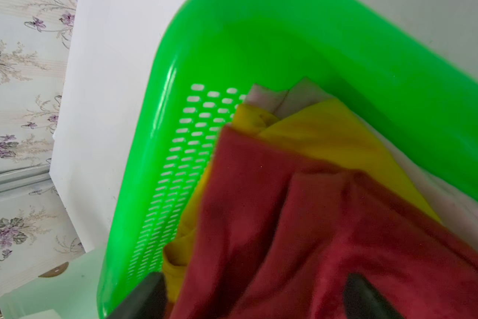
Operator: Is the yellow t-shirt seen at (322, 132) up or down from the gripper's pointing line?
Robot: up
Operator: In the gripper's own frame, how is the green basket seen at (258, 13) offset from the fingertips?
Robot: 0.003 m to the right / 0.087 m up / 0.048 m forward
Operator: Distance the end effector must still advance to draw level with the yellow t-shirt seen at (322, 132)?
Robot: 0.068 m
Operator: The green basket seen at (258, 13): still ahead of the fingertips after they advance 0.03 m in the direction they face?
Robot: yes
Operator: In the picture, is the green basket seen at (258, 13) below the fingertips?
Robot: no
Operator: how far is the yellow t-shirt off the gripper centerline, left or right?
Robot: 0.041 m to the right
